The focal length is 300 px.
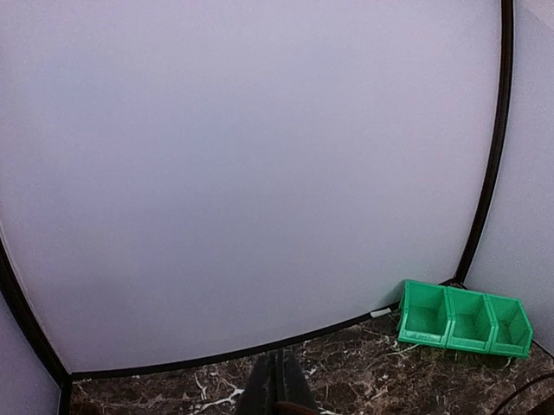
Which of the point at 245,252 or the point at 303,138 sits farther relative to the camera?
the point at 245,252

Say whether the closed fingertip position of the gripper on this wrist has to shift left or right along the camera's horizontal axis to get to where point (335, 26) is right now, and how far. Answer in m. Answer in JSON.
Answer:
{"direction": "right", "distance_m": 0.108}

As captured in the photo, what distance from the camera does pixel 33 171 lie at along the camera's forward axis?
0.350 meters

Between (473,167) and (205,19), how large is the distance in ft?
2.516

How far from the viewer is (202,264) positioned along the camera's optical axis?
1.689 feet

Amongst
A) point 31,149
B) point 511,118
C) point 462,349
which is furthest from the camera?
point 511,118

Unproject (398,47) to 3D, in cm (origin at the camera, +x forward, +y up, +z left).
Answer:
(48.2, 31.4, -25.0)

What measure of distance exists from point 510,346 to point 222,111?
0.811 metres

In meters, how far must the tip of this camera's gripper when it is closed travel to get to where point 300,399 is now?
0.029

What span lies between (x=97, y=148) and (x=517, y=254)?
1056 mm

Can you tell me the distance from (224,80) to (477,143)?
694mm

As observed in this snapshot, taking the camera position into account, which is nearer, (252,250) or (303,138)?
(303,138)

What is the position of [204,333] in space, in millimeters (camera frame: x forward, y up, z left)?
(578, -262, 137)

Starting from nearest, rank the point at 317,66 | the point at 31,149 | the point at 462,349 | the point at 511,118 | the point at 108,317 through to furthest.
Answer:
the point at 31,149, the point at 317,66, the point at 108,317, the point at 462,349, the point at 511,118

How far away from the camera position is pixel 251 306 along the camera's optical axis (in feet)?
1.940

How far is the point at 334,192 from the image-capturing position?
21.86 inches

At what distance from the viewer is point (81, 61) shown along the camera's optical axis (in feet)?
1.057

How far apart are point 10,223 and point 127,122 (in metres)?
0.268

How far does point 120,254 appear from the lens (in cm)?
45.2

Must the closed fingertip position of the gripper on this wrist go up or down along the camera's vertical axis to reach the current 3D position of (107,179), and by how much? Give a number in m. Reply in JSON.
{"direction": "up", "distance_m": 0.098}

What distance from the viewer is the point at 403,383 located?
50.7 centimetres

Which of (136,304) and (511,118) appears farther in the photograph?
(511,118)

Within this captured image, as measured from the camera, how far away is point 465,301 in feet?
2.149

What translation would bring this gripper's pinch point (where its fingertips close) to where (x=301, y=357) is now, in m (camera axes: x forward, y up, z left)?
(0.502, -0.272, -0.068)

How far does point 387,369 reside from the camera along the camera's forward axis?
1.794 feet

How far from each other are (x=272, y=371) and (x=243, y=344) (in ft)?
1.997

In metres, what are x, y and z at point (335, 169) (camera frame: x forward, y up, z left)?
(0.537, 0.072, -0.121)
